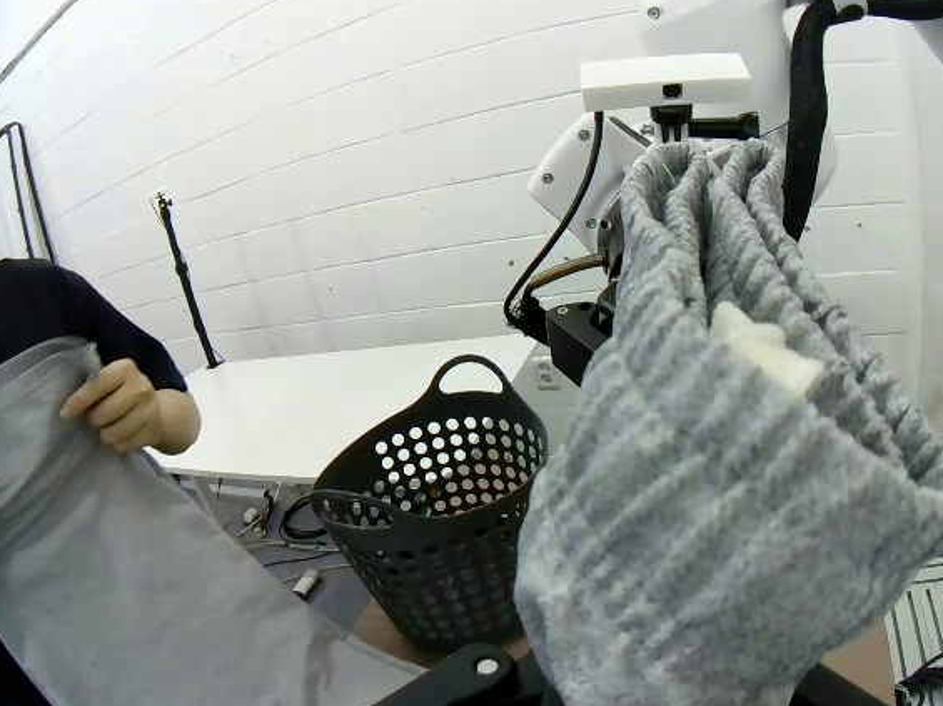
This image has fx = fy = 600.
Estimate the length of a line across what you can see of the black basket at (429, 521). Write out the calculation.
Actual size ≈ 22.4 cm
Opposite edges: (368, 589), (546, 447)
Size in pixels = sqrt((546 - 368)^2 + (589 - 447)^2) = 228 px
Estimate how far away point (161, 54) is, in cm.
185.6
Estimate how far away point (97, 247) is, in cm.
236.3
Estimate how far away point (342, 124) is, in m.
1.824
